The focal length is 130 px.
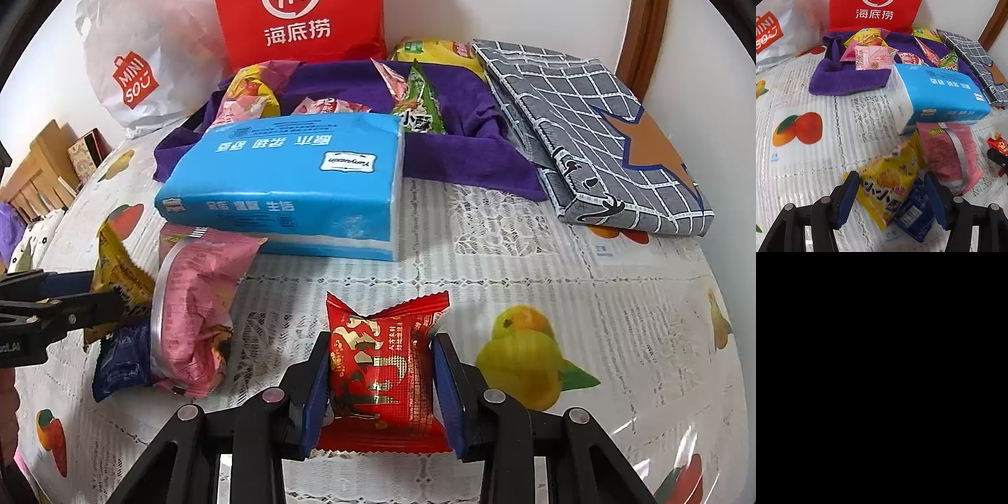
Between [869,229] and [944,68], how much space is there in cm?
31.8

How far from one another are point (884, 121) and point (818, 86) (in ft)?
0.38

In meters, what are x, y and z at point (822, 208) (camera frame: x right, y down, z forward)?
(-0.037, 0.047, 0.062)

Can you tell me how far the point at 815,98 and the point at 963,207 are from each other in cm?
22.3

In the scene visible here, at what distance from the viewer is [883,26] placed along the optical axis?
289 mm

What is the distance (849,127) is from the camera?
172mm

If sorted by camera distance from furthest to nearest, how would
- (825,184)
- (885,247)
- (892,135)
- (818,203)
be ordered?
1. (892,135)
2. (825,184)
3. (885,247)
4. (818,203)

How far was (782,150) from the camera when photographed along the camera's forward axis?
138 mm

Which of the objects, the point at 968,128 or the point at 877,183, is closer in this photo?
the point at 877,183

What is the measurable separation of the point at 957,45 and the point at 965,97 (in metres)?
0.28

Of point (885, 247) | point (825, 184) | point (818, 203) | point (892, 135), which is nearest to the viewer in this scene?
point (818, 203)

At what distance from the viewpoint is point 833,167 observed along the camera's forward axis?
14.1 cm

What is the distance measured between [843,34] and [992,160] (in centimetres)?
41.4

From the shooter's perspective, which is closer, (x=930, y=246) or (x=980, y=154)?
(x=930, y=246)

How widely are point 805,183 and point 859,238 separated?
84 millimetres

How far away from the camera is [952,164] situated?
12.4 centimetres

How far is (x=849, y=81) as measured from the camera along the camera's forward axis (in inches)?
7.16

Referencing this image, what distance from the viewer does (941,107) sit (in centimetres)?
13.9

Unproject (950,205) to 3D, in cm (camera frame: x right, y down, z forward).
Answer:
(4.1, 4.8, 6.2)

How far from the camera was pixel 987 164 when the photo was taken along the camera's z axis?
168 millimetres

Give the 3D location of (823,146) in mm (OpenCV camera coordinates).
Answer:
(-73, 24, 152)

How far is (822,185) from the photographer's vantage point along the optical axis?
0.13 m

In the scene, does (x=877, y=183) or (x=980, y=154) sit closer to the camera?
(x=877, y=183)
